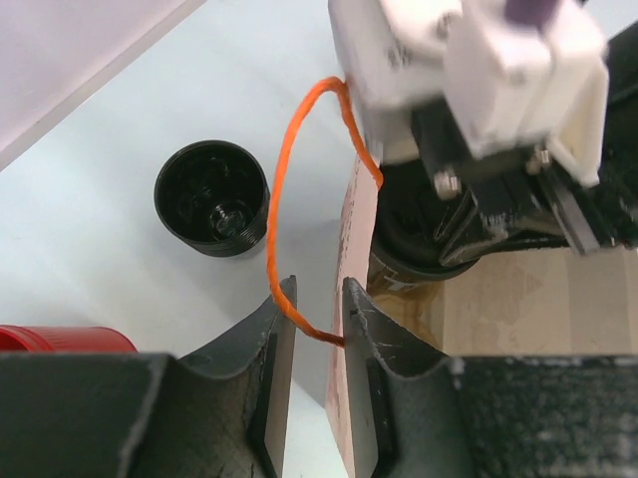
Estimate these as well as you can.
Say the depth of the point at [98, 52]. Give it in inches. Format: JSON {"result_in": 18.6}
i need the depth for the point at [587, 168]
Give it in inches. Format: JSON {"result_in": 4.2}
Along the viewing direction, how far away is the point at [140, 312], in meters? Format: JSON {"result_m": 0.422}
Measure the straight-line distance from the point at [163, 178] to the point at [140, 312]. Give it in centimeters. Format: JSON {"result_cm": 18.2}
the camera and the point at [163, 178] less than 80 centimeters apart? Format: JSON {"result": true}
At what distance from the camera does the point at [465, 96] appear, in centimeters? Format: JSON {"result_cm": 7.6}
